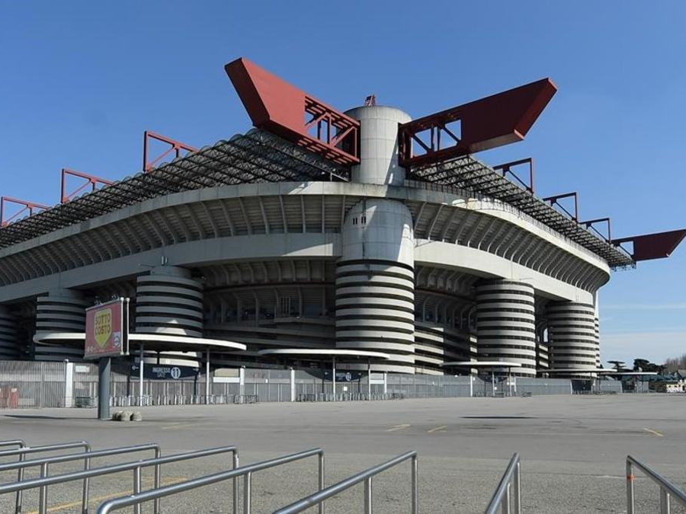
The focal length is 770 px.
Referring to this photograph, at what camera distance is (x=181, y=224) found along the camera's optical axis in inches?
2893

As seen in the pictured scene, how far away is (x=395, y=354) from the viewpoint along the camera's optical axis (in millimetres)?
70925

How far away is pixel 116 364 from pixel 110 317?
16.8 meters

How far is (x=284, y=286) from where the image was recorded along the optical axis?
79620 mm

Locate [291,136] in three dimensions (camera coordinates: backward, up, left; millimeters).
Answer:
(-57540, 8970, 3834)

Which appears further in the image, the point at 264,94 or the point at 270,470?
the point at 264,94

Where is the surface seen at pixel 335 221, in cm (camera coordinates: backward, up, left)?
(-7098, 322, 67)

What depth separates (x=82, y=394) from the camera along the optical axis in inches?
1867

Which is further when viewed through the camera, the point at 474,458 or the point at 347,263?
the point at 347,263

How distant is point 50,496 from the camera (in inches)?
419

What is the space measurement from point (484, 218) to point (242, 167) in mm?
24303

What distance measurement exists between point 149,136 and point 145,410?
3316cm

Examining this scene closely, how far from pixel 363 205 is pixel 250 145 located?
13.3 metres

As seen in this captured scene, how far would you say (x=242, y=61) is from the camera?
2079 inches

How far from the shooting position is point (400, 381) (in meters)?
68.2

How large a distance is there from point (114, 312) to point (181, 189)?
41.2m

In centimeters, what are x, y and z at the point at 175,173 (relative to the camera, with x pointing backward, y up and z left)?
(-6714, 727, 1463)

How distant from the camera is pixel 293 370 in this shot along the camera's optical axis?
196ft

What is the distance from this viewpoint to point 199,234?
73.8 metres

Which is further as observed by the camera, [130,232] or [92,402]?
[130,232]

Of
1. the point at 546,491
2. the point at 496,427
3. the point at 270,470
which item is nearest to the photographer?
the point at 546,491

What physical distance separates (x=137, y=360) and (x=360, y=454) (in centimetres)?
4570

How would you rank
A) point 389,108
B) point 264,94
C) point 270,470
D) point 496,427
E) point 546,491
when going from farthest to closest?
point 389,108 > point 264,94 > point 496,427 > point 270,470 > point 546,491
